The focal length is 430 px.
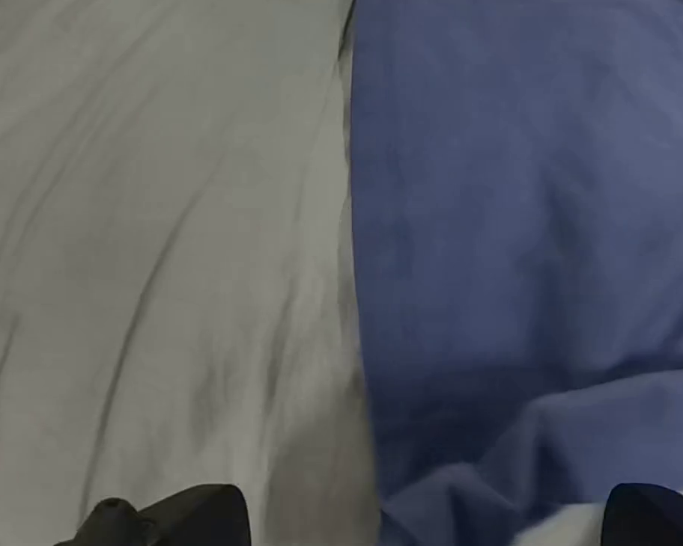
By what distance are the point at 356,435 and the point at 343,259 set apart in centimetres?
5.9

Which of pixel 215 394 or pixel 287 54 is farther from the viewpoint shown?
pixel 287 54

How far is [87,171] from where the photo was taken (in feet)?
0.535

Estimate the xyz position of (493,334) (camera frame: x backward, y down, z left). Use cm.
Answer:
(-13.8, 2.1, -5.2)

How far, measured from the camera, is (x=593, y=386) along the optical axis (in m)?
0.129

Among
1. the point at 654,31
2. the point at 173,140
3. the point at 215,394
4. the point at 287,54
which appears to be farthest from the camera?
the point at 654,31

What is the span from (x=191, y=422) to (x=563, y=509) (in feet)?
0.408

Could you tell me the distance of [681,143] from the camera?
18.6 centimetres

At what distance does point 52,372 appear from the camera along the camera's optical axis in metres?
0.128

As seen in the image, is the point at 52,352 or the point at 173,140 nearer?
the point at 52,352

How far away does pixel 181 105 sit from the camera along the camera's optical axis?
0.178 metres

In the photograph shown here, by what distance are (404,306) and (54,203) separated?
5.94 inches

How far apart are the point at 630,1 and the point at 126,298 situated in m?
0.421

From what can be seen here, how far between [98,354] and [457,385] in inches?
4.79

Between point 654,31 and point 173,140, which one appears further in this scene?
point 654,31

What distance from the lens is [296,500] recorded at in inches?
4.50

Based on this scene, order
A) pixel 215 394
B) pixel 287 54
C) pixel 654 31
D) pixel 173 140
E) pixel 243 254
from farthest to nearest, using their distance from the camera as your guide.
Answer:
pixel 654 31
pixel 287 54
pixel 173 140
pixel 243 254
pixel 215 394

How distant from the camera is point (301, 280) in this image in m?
0.144

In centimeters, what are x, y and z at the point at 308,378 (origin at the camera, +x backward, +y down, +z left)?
(-13.0, 3.2, 1.1)

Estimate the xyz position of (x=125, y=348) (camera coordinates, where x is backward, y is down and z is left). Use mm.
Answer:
(-132, 24, 74)

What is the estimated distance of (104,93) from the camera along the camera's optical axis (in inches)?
7.23

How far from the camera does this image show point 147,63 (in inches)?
7.58

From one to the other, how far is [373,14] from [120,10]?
0.159m
